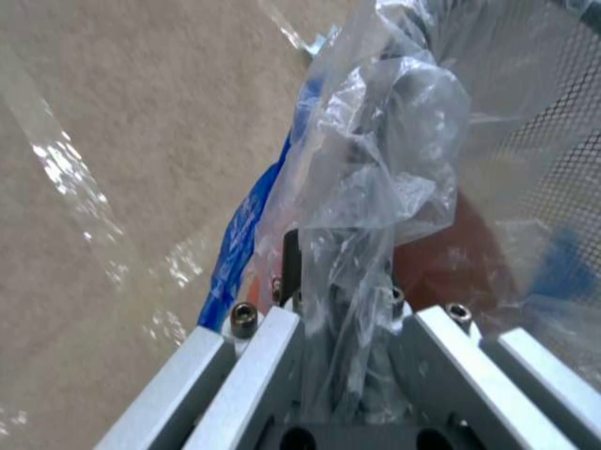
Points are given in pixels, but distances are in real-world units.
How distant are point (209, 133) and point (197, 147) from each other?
0.035 metres

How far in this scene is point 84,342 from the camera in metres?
0.351

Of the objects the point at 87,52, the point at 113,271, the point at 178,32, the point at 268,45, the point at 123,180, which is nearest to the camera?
the point at 113,271

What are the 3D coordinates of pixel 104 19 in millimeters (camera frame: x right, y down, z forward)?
(-366, -285, 559)

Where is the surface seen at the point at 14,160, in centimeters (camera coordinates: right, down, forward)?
(-38.4, -6.4, 40.2)

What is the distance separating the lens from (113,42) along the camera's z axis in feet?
1.787

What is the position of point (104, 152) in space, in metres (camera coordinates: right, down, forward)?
(-0.296, -0.082, 0.454)

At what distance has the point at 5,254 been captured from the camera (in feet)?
1.170

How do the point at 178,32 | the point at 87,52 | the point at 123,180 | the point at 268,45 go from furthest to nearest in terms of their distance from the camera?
1. the point at 268,45
2. the point at 178,32
3. the point at 87,52
4. the point at 123,180

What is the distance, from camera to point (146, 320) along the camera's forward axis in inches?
15.18

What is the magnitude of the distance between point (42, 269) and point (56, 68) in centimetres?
26.7

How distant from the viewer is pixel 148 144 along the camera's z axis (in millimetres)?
489

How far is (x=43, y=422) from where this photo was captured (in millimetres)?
311

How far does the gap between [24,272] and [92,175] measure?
126mm

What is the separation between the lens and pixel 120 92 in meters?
0.508

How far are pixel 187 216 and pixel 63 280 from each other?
0.163 metres

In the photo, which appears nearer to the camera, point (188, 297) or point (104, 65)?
point (188, 297)

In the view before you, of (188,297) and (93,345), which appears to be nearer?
(93,345)

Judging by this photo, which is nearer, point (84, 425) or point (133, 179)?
point (84, 425)

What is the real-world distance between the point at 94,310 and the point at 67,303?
0.095 ft

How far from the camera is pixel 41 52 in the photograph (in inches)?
18.96

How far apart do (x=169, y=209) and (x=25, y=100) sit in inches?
9.35

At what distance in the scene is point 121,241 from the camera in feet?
1.352
